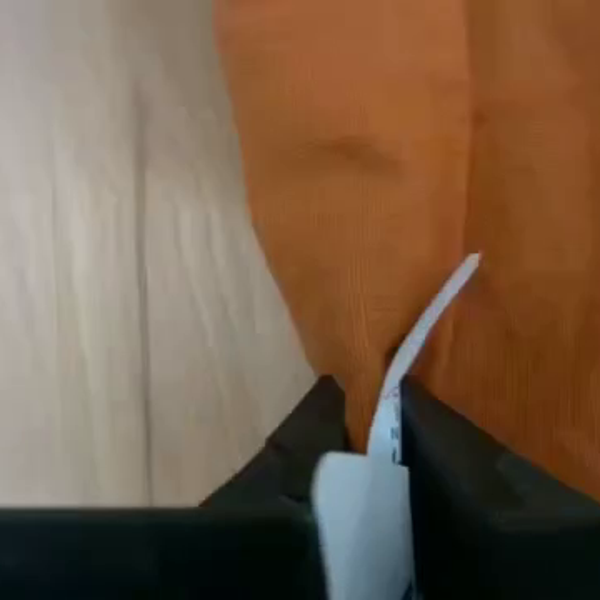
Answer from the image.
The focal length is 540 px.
Depth estimate for the white care label at (345, 485), please. (in centimetres) Roughly is fine.
Answer:
7 cm
